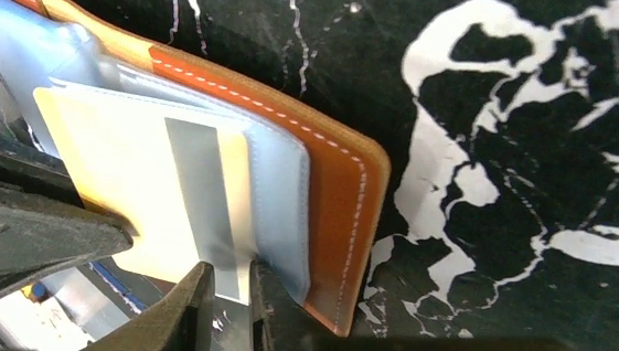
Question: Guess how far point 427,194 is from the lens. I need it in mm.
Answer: 94 millimetres

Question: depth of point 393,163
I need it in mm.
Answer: 94 millimetres

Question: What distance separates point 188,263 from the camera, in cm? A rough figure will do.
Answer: 15 centimetres

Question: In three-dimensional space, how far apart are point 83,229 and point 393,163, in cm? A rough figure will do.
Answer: 9 centimetres

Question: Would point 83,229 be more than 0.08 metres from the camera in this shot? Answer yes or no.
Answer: Yes

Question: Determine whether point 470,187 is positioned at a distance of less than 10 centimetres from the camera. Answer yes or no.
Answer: Yes

